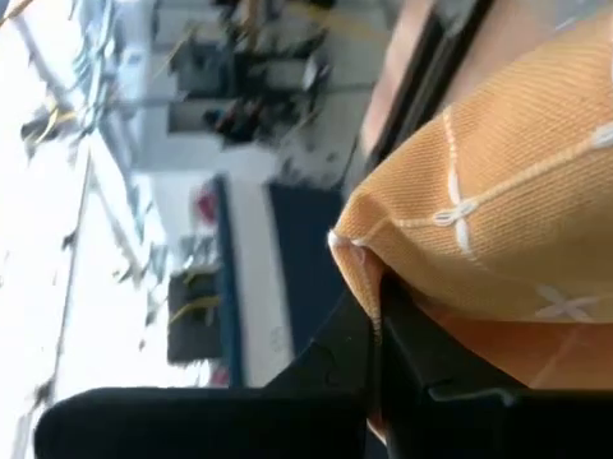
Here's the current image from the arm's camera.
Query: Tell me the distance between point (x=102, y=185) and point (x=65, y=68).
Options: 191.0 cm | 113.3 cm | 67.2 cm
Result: 113.3 cm
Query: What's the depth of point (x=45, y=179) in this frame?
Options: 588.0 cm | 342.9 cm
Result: 342.9 cm
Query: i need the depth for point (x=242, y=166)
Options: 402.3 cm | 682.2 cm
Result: 402.3 cm
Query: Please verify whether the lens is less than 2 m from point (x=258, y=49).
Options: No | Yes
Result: No
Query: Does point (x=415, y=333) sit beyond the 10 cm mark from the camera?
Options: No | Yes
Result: No
